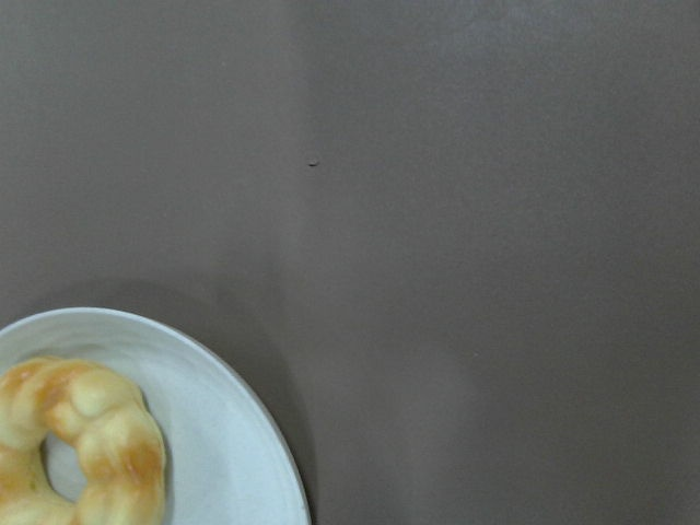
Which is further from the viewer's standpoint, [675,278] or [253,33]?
[253,33]

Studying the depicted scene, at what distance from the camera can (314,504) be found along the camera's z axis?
224 millimetres

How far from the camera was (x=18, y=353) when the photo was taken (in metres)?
0.236

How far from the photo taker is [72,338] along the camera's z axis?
0.232 meters

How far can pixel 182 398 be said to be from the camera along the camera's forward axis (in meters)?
0.233

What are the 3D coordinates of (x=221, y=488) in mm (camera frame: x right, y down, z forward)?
(-59, 103, 228)

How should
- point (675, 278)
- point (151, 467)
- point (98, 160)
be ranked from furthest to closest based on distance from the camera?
point (98, 160) > point (151, 467) > point (675, 278)

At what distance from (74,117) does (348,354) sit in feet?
0.584

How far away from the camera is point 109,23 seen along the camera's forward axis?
24.4cm

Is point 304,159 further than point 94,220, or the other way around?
point 94,220

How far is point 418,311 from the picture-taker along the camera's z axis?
0.696 feet

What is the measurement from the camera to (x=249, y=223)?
0.750ft

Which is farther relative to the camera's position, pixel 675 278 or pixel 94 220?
pixel 94 220

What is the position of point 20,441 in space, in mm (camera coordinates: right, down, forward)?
(-151, 83, 230)

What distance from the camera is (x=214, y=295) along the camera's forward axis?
0.767 feet

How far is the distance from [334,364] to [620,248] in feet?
0.409

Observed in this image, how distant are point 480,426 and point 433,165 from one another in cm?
10.9

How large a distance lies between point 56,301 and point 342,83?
17.8 centimetres

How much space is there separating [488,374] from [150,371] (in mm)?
153

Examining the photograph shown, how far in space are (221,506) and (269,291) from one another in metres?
0.100

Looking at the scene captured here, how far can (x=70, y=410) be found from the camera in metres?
0.216

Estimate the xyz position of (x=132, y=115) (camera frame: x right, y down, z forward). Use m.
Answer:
(-0.105, -0.070, 0.242)

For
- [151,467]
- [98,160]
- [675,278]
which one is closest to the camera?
[675,278]
